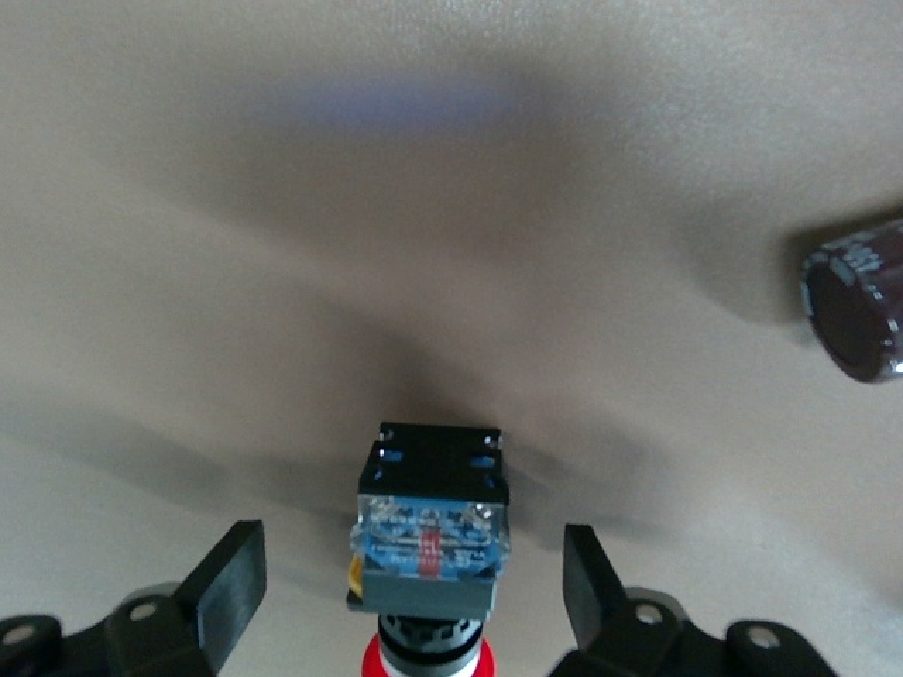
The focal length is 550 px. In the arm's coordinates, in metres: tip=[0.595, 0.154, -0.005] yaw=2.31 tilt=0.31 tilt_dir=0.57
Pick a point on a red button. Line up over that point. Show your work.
Red button: pixel (422, 543)
Where the gripper would land: (419, 539)
Error right in the image ≈ 0.005 m
Error up in the image ≈ 0.026 m
Image right, in the arm's axes = (cos(yaw), sin(yaw)) = (cos(2.31), sin(2.31)) = (-0.674, 0.739)
Image up, in the arm's axes = (-sin(yaw), cos(yaw)) = (-0.739, -0.674)
Move = error right * image right + error up * image up = 0.005 * (-0.674, 0.739) + 0.026 * (-0.739, -0.674) = (-0.023, -0.014) m
New position = tip + move = (0.595, 0.154) + (-0.023, -0.014) = (0.572, 0.140) m
Distance to move = sqrt((-0.023)^2 + (-0.014)^2) = 0.027 m
Lined up before the move (within 0.02 m)? 0.027 >= 0.02, so no
